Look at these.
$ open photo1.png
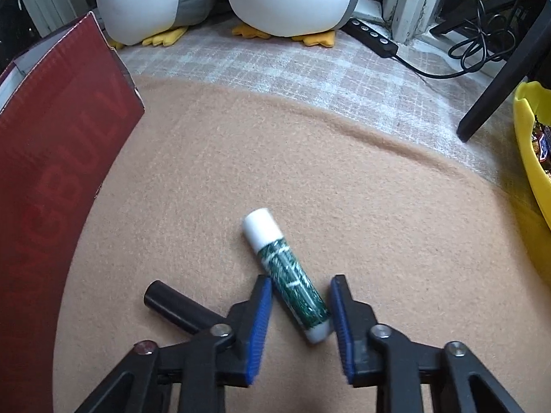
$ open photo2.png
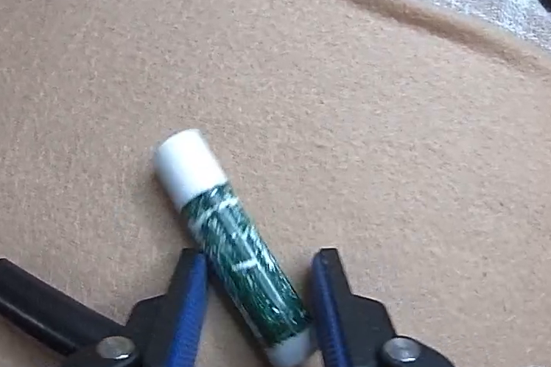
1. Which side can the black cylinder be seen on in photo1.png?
left
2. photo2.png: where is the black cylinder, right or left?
left
